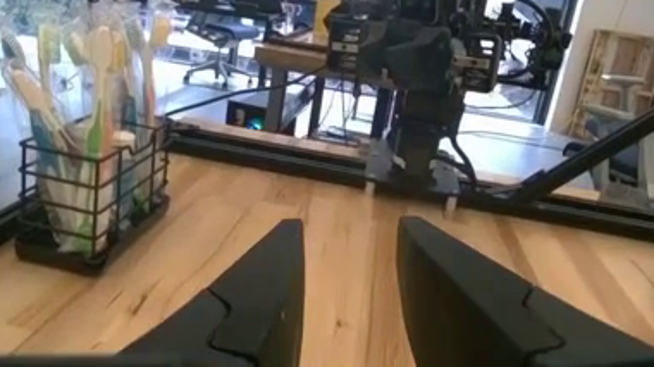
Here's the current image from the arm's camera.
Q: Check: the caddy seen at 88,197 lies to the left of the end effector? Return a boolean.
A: True
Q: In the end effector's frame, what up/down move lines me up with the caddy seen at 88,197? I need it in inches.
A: 5.5 down
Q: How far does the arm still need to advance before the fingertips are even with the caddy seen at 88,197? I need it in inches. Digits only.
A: 12.1
